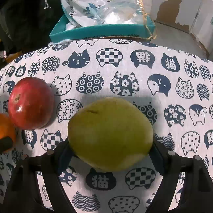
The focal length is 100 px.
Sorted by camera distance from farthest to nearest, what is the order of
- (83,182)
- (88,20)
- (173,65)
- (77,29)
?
(88,20) > (77,29) > (173,65) > (83,182)

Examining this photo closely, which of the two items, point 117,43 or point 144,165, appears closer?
point 144,165

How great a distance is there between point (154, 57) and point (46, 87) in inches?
6.46

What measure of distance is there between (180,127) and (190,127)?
21 millimetres

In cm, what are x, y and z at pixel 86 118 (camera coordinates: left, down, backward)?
(1.6, 0.9, -8.0)

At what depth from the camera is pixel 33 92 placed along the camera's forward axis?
9.3 centimetres

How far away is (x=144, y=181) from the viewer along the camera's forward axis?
0.098 m

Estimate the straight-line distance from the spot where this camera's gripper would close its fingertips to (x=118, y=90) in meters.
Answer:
0.060

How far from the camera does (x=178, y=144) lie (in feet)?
0.353

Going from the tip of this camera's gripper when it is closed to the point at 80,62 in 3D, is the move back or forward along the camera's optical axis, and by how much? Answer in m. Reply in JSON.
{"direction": "forward", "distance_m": 0.019}

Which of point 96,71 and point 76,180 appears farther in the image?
point 96,71

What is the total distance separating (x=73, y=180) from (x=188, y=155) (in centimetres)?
16.7

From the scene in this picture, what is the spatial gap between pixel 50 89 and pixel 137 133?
0.118 metres

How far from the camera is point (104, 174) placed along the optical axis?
106 mm

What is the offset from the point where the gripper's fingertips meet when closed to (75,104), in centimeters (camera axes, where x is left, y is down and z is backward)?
(5.0, -3.8, -0.7)

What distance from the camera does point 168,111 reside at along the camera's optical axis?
12.4 cm

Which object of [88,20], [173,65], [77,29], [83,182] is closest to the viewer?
[83,182]

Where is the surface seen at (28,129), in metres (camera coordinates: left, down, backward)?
(0.099, 0.029, -0.098)

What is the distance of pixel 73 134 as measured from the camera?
8.2 cm

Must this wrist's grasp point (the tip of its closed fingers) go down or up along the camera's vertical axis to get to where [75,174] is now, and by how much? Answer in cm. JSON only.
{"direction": "down", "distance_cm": 5.4}

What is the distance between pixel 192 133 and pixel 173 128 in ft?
0.130

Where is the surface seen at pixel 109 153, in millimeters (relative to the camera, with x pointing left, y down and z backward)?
(-2, 36, -73)

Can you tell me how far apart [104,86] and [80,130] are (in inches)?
3.13

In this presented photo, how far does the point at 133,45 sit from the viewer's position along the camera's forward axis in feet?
0.462

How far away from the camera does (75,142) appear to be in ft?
0.265

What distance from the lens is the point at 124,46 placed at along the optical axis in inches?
5.60
